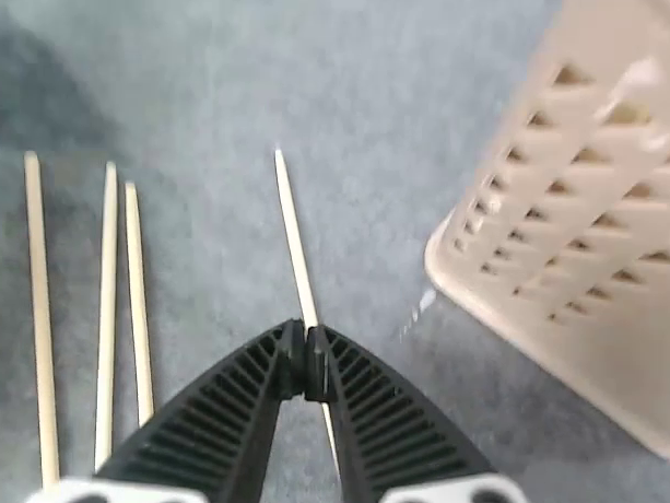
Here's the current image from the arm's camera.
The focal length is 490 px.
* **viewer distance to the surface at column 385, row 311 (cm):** 22.6
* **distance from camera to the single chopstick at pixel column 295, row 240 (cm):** 23.7
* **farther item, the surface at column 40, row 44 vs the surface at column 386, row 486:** surface at column 40, row 44
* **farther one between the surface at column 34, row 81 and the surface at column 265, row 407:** surface at column 34, row 81
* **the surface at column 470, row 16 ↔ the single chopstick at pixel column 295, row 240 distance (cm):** 18.4
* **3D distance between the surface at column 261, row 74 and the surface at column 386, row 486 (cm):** 24.7
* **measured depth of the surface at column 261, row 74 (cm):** 27.9
